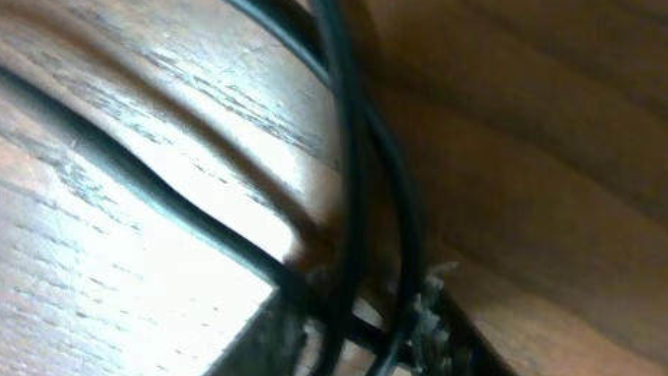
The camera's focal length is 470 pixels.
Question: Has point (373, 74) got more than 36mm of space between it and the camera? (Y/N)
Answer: Y

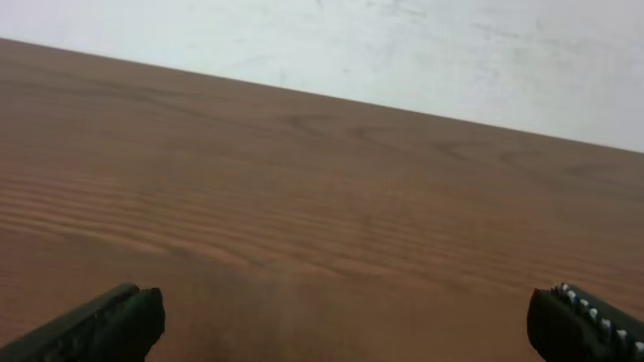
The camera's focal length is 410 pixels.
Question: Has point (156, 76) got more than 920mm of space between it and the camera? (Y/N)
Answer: N

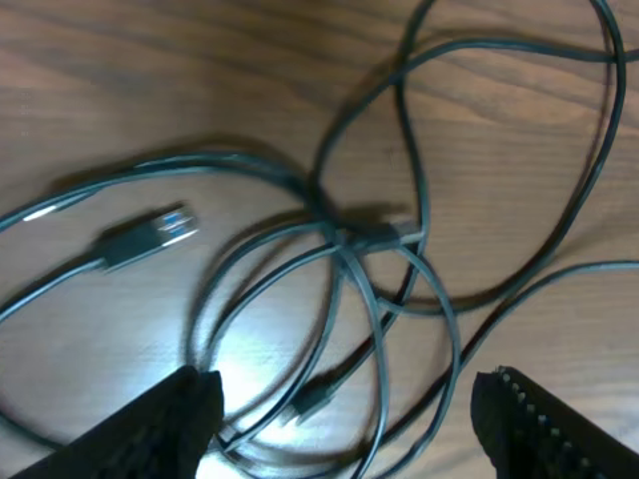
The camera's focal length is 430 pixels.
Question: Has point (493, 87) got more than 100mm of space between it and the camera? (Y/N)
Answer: Y

